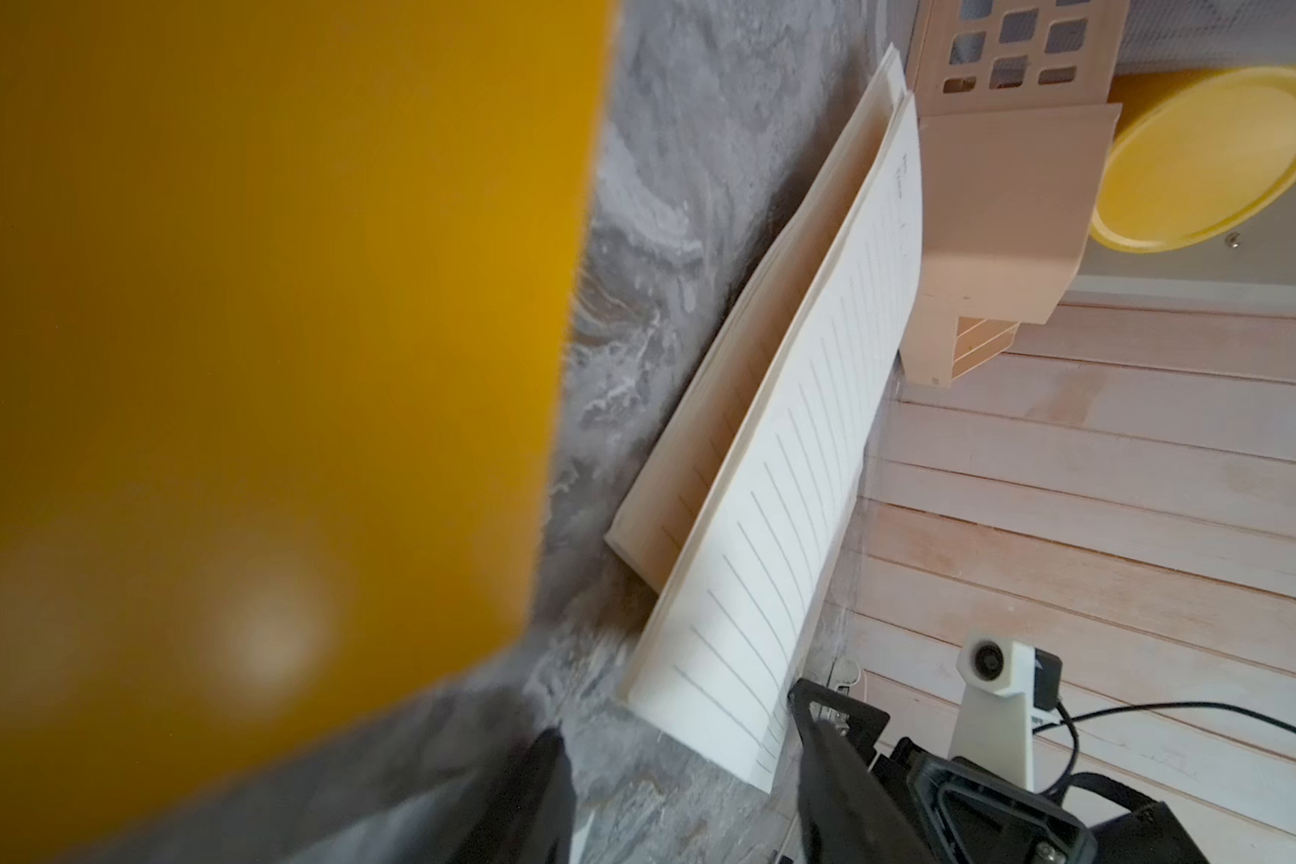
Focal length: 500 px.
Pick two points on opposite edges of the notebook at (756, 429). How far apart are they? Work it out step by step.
Physical size ≈ 17.1 cm
Edge pixels: (667, 733), (845, 127)
Size in the image = sqrt((845 - 667)^2 + (733 - 127)^2) = 632 px
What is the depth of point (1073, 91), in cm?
22.6
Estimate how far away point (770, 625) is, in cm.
14.5
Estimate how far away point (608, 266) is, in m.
0.088
